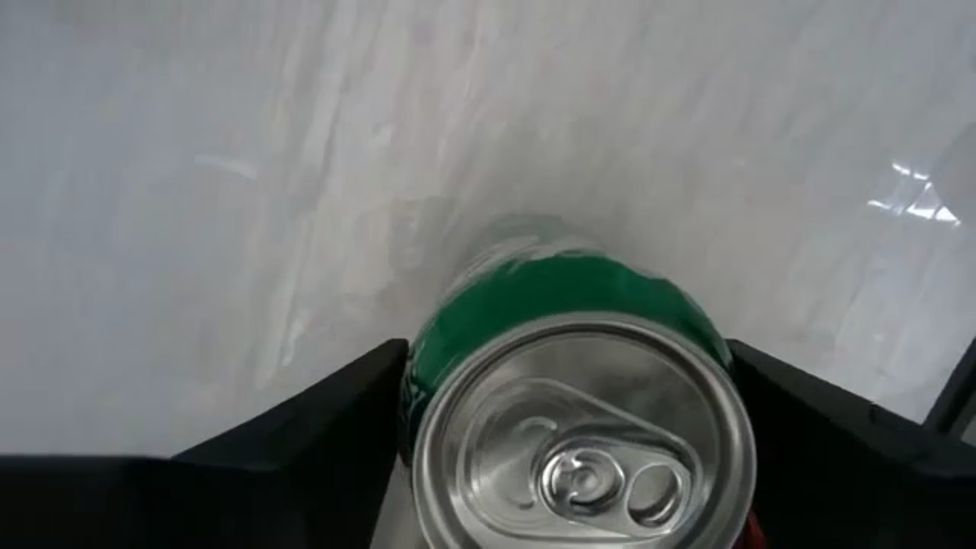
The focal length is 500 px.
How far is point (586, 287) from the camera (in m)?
0.079
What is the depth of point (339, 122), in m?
0.176
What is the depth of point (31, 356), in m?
0.198
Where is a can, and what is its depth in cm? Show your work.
Pixel: (577, 432)
Opposite edges: (404, 382), (731, 382)
Size in the image = 731 − 404 = 327 px
Physical size ≈ 5.2 cm
Depth = focal length × physical size / size in the image = 500 × 5.2 / 327 = 8.0 cm
